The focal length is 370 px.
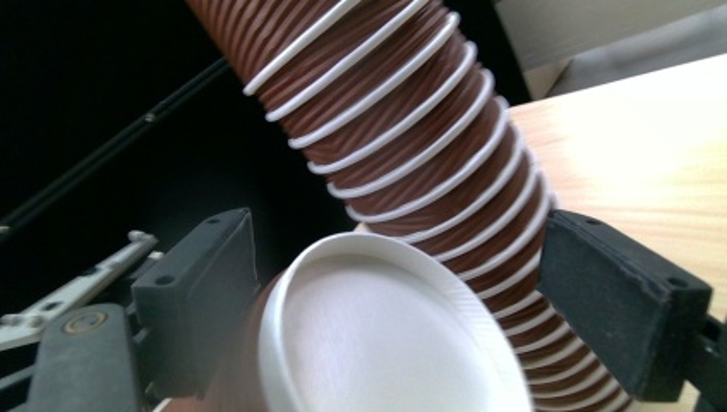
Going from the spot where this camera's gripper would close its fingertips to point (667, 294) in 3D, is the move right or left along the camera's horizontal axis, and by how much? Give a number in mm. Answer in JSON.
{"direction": "right", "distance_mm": 39}

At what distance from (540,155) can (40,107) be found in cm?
124.7

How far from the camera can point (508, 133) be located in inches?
6.14

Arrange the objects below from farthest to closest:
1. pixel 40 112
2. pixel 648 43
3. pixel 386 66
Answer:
pixel 648 43, pixel 40 112, pixel 386 66

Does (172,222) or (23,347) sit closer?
(23,347)

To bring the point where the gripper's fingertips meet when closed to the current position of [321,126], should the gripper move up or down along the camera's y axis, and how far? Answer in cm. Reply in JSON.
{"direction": "up", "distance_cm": 3.8}

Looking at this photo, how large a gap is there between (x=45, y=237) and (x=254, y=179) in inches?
24.10

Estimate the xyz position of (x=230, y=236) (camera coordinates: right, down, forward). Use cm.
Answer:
(-3.1, 0.7, 8.7)

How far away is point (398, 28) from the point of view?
13.3cm

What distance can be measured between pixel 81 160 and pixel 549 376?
1281mm

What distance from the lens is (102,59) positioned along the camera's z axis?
3.576 ft

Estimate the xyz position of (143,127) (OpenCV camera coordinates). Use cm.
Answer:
(-68.4, -24.2, 115.5)

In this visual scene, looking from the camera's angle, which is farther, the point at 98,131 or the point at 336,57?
the point at 98,131

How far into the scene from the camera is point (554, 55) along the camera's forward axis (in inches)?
67.32

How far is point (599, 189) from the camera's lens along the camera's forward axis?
35.2 centimetres

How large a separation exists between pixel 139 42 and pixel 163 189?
460 millimetres

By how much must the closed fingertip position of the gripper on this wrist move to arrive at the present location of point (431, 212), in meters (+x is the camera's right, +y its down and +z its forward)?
(0.019, -0.004, 0.039)

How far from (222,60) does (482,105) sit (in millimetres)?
1337

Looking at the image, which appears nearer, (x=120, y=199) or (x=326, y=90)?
(x=326, y=90)

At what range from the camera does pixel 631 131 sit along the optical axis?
38.6cm

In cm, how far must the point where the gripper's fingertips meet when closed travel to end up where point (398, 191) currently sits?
4.0

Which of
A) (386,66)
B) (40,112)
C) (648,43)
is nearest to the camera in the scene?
(386,66)

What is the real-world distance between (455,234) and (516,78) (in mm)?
1499

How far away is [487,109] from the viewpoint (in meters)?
0.150

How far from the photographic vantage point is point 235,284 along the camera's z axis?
0.089m

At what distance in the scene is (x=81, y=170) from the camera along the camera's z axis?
1.068 m

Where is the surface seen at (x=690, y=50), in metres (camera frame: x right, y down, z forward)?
(1.314, -0.622, 1.488)
